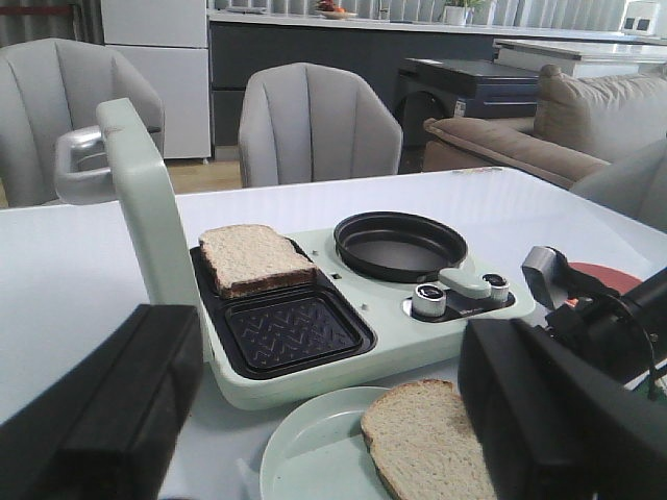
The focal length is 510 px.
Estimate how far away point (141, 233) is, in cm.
31.7
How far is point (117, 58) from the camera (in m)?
1.620
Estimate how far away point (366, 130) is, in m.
1.488
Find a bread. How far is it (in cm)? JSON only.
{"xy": [251, 259], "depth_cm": 56.6}
